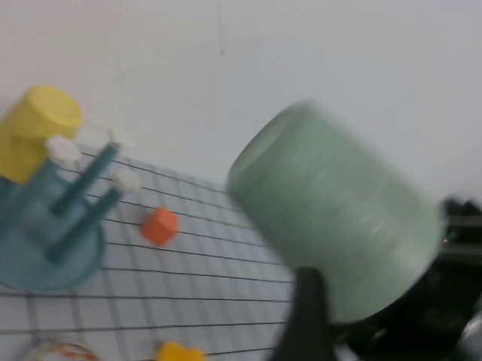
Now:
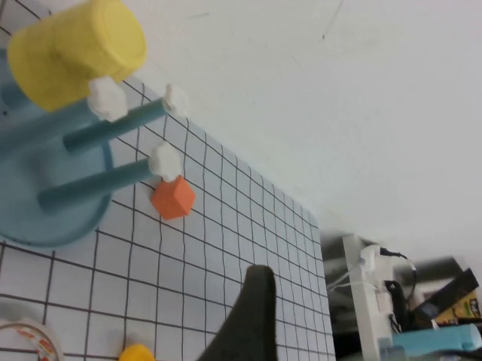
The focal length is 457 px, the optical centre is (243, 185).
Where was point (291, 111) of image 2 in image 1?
[230, 123]
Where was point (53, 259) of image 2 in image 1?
[73, 297]
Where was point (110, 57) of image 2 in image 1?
[53, 123]
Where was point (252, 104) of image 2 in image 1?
[196, 129]
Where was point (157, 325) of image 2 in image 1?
[182, 328]
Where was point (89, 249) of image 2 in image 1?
[102, 283]
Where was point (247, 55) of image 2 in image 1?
[172, 92]
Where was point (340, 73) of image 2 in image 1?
[251, 76]
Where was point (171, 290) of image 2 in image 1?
[185, 299]
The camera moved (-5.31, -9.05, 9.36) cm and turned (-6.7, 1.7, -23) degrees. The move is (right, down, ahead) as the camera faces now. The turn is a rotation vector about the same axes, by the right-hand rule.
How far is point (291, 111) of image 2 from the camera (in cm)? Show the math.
Same point in image 1: (230, 123)
Lens distortion: small
With the camera's turn undone = (230, 123) rotated by (6.7, -1.7, 23) degrees = (253, 66)
Parallax in y = 66 - 111 = -45 px
Pixels from centre = 66 - 185 = -119 px
Depth = (focal length * move down - pixels from centre * move ahead) / parallax = (457 * (-9.05) - (-119) * 9.36) / (-45) = (-4135.85 - (-1113.84)) / (-45) = -3022.01 / (-45) = 67.2 cm
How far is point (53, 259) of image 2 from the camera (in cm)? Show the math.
Same point in image 1: (73, 297)
Lens distortion: small
With the camera's turn undone = (73, 297) rotated by (6.7, -1.7, 23) degrees = (40, 167)
Parallax in y = 167 - 259 = -92 px
Pixels from centre = 167 - 185 = -18 px
Depth = (focal length * move down - pixels from centre * move ahead) / parallax = (457 * (-9.05) - (-18) * 9.36) / (-92) = (-4135.85 - (-168.48)) / (-92) = -3967.37 / (-92) = 43.1 cm
